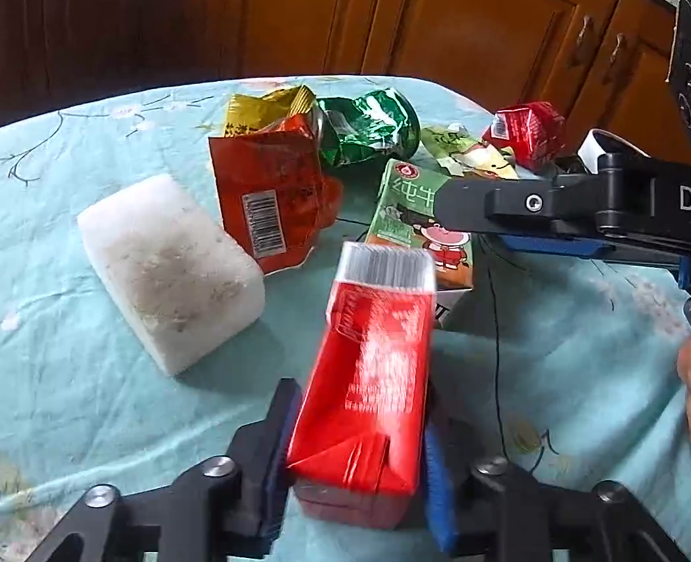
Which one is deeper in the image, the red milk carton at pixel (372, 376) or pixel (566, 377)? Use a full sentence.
Ranking pixel (566, 377) and the red milk carton at pixel (372, 376) by depth, the farther comes out as pixel (566, 377).

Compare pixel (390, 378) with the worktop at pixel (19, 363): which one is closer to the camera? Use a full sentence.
Between pixel (390, 378) and the worktop at pixel (19, 363), the one more in the foreground is pixel (390, 378).

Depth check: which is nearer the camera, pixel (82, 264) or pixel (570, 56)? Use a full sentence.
From the camera's viewpoint, the closer of pixel (82, 264) and pixel (570, 56) is pixel (82, 264).

